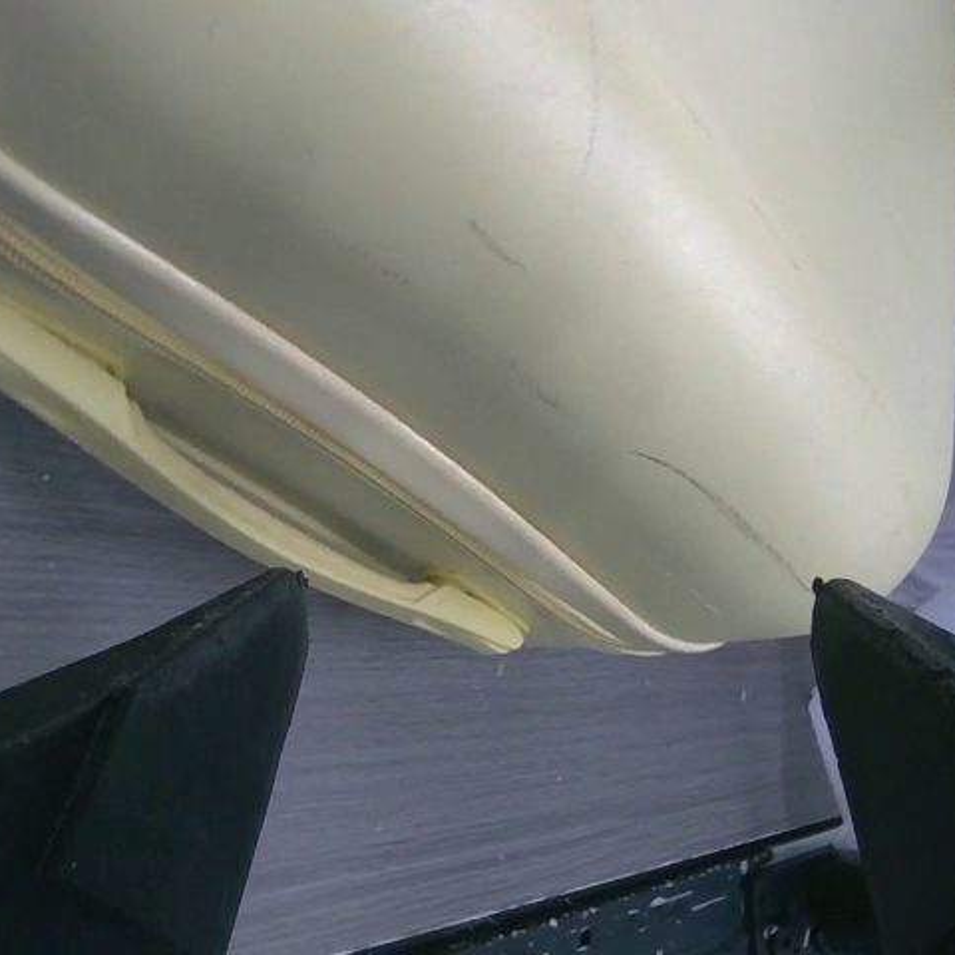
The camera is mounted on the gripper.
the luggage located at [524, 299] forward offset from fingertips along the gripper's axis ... 6.0 cm
